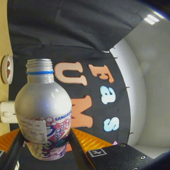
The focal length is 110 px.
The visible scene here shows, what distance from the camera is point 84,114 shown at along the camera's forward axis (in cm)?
93.5

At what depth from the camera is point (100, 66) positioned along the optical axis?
1218 mm

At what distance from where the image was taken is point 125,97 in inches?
48.36

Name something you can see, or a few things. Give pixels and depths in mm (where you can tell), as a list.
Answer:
- small round disc (7, 69)
- bottle (43, 107): 90 mm

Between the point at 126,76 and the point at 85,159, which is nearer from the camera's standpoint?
the point at 85,159

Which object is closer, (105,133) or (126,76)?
(105,133)

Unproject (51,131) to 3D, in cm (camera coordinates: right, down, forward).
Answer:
(-3.1, 5.4, 9.7)

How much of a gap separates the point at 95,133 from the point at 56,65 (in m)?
0.823

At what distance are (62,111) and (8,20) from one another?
91.5 cm

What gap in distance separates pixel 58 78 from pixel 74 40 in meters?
0.495

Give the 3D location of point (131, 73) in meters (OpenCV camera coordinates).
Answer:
(0.896, -0.255, 1.904)

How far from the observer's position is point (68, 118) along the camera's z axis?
0.113m

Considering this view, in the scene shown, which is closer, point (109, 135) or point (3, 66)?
point (3, 66)

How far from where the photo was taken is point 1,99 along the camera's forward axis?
0.423 metres

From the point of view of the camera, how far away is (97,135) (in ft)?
3.032

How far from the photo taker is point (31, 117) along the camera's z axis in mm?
87

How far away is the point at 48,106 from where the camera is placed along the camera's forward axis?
0.303ft

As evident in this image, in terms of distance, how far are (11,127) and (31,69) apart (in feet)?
2.586
